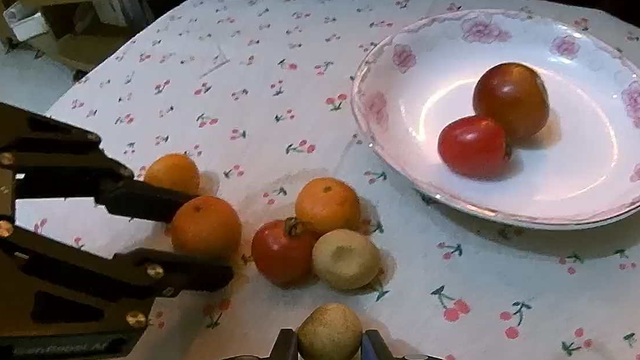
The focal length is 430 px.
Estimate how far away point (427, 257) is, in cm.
19.4
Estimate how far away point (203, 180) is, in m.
0.246
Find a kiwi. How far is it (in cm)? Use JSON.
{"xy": [329, 337], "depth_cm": 13.9}
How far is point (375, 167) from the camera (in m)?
0.228
